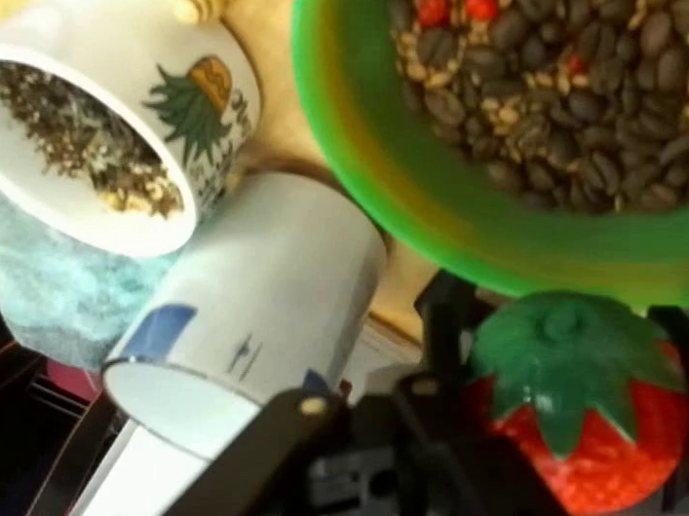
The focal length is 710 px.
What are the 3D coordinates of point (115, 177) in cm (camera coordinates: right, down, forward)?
(-7.9, -2.8, 26.1)

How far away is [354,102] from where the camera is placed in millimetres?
174

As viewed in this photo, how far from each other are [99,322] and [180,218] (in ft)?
0.550

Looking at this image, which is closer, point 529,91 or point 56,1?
point 529,91

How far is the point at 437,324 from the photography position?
5.89 inches

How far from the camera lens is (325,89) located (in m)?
0.165

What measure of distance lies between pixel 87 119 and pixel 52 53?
0.123 feet

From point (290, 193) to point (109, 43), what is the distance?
81 mm

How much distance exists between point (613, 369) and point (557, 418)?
1.4 centimetres

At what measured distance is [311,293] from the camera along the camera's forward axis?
0.243m

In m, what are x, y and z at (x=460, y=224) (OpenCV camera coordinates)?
(0.031, -0.009, 0.187)

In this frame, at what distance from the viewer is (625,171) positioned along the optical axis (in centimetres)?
17.4

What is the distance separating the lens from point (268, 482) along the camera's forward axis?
0.322ft

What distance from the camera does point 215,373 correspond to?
215 mm

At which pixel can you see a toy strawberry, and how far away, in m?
(584, 407), 0.125 m

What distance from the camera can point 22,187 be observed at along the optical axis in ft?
0.845

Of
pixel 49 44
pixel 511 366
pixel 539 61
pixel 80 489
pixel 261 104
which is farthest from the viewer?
pixel 80 489

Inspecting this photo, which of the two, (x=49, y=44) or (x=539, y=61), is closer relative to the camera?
(x=539, y=61)

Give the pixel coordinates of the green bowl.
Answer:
[631, 251]
